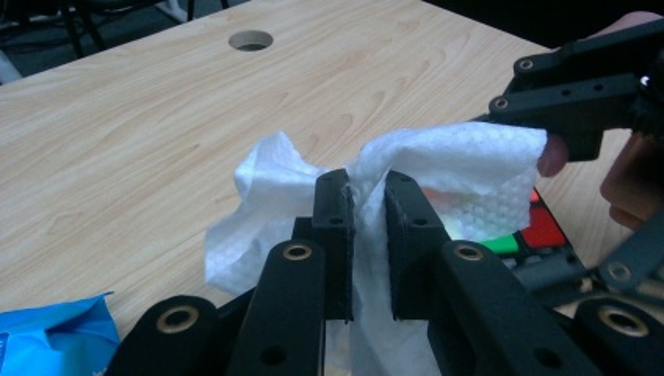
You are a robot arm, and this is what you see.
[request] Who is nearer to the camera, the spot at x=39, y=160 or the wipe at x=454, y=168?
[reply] Closer: the wipe at x=454, y=168
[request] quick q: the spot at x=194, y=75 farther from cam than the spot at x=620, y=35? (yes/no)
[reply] yes
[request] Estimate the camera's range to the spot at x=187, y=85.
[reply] Approximately 32.1 cm.
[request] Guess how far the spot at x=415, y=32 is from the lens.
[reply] The camera is 41.3 cm from the spot at x=415, y=32.
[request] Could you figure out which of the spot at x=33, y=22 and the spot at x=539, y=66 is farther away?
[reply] It's the spot at x=33, y=22.
